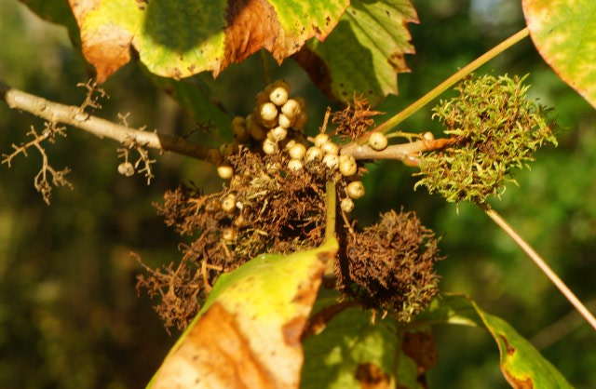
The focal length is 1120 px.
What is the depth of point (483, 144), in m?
0.29
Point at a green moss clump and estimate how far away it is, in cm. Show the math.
Pixel: (484, 139)
Endpoints: (440, 193), (527, 87)
Apparent size = sqrt((527 - 440)^2 + (193 - 87)^2) = 137 px
Actual size: about 3.6 cm
Distance from the camera = focal length * actual size / apparent size = 1120 * 3.6 / 137 = 29.4 cm
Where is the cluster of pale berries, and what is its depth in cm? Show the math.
Pixel: (291, 140)
Endpoints: (237, 116), (362, 185)
Apparent size = sqrt((362 - 237)^2 + (185 - 116)^2) = 143 px
Actual size: about 3.8 cm
Distance from the camera = focal length * actual size / apparent size = 1120 * 3.8 / 143 = 29.8 cm
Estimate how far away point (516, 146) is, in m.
0.29
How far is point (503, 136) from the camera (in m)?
0.29
